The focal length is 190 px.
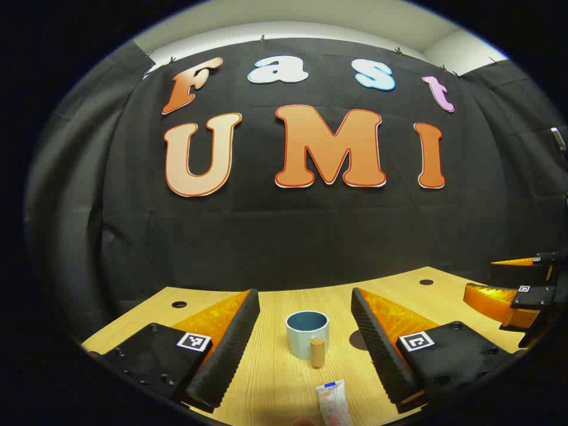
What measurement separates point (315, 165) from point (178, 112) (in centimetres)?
48.5

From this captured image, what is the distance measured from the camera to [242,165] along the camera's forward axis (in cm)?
43.3

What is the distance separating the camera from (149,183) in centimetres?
46.4

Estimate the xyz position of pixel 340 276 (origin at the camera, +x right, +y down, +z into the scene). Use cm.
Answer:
(15.0, 19.7, 47.0)

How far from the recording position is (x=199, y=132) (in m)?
0.44

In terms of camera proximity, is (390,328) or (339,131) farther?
(339,131)

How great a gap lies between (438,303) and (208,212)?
598mm

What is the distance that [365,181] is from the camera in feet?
1.43

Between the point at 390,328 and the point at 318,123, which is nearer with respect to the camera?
the point at 390,328

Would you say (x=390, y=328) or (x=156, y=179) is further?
(x=156, y=179)

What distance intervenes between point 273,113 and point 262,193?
240 millimetres

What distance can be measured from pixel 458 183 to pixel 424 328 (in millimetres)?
644

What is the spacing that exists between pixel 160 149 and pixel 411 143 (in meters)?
0.77

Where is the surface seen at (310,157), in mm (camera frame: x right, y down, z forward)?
(62, -151, 433)

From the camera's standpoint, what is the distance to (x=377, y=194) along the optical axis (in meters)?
0.46

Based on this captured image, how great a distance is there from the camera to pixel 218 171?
17.03 inches

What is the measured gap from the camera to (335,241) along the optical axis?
0.47 meters

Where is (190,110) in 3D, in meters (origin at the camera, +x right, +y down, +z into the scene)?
(-0.301, -0.357, 0.453)

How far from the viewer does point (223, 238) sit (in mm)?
468

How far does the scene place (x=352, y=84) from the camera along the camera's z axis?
42.6cm

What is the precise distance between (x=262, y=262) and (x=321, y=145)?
14.24 inches
